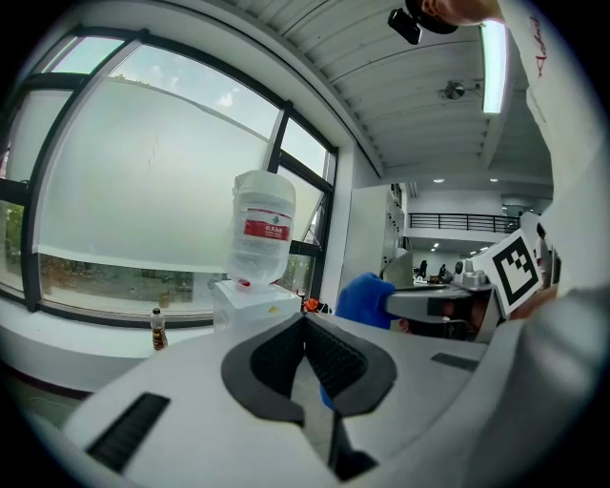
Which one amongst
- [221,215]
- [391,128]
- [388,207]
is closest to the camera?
[221,215]

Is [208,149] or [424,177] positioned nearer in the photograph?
[208,149]

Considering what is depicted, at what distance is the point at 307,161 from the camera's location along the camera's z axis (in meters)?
1.62

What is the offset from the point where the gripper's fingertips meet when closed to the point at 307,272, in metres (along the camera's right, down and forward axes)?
(0.022, 0.328, 1.775)

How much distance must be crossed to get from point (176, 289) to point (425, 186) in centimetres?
852.9

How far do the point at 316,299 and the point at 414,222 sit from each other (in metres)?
6.57

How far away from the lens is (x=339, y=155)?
1.83 meters

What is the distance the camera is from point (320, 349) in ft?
0.27

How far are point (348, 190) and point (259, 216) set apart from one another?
58.10 inches

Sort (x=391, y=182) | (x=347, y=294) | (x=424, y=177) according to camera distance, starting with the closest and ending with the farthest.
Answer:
(x=347, y=294), (x=424, y=177), (x=391, y=182)

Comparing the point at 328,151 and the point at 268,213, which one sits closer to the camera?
the point at 268,213

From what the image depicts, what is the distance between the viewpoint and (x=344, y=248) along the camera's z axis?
1590 mm

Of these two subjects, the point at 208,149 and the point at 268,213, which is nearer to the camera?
the point at 268,213

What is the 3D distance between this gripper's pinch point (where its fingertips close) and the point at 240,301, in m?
0.43

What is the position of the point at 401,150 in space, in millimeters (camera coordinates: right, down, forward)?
(1628, -1578, 1906)

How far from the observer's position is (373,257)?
4.457ft

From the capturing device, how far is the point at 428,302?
11.8 centimetres

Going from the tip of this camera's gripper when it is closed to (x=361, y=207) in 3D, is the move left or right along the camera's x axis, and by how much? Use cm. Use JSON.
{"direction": "right", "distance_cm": 62.4}

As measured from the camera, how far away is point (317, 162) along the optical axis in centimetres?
176.7

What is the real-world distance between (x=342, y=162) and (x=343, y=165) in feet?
0.18

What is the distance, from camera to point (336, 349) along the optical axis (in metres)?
0.07

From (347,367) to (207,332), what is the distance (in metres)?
1.14

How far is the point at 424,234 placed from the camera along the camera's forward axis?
5.34 m

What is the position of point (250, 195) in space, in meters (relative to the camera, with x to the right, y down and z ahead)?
(-0.201, -0.174, 0.494)

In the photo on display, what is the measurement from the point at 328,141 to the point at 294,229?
1393mm

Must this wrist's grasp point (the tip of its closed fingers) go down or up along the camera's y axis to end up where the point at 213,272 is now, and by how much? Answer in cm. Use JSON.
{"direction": "down", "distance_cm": 15.7}

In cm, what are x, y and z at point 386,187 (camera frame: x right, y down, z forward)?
(86.3, -59.8, 135.4)
